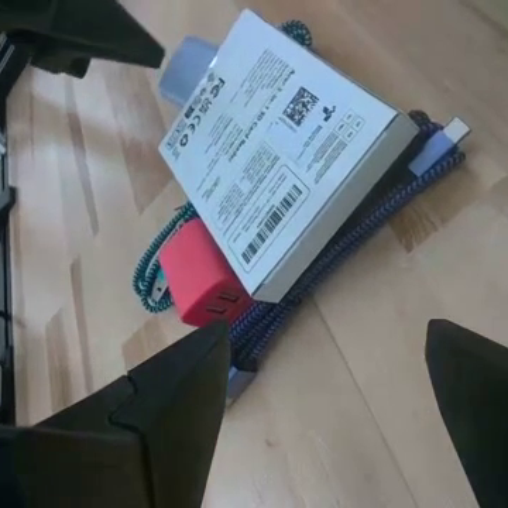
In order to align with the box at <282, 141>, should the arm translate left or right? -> left
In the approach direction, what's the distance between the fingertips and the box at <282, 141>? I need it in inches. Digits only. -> 3.4
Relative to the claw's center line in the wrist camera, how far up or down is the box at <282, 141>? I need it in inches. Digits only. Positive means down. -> -1.4
